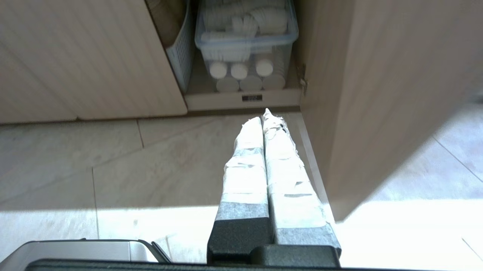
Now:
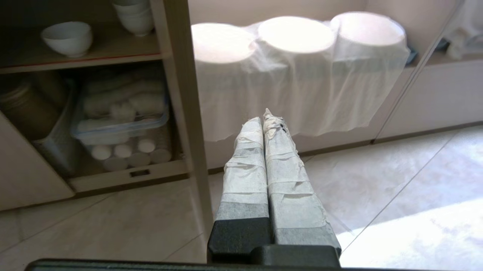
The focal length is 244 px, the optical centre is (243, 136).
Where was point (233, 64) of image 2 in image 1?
out of view
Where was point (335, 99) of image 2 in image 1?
out of view
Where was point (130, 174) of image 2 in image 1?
[242, 97]
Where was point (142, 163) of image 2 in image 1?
[252, 88]
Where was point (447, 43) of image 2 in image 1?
out of view
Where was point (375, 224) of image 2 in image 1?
out of view
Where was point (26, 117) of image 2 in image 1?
[155, 22]
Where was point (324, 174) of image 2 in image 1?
[467, 129]
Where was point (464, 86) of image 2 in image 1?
out of view
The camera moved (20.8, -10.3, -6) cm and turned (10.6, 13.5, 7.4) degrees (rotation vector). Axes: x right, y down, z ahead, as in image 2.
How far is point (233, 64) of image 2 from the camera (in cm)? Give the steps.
Same point in image 1: out of view, so can't triangulate
Depth by eye ≈ 69.7 cm
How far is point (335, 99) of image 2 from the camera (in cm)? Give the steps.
Same point in image 1: out of view, so can't triangulate
Depth by eye ≈ 84.8 cm
